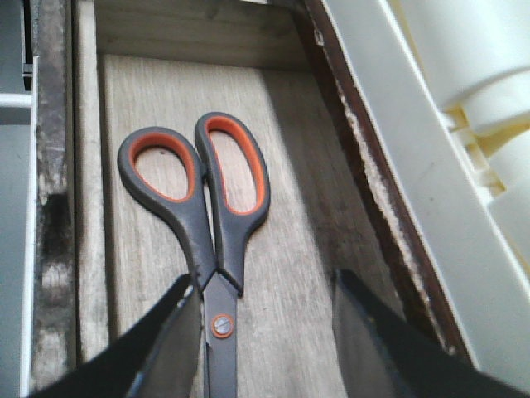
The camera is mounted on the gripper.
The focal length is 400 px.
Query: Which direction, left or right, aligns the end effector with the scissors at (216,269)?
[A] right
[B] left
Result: [B] left
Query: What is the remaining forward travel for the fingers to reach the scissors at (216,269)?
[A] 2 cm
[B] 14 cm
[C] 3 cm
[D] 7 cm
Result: [D] 7 cm
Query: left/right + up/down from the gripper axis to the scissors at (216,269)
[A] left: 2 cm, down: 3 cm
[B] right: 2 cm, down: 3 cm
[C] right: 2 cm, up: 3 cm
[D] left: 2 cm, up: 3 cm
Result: [A] left: 2 cm, down: 3 cm
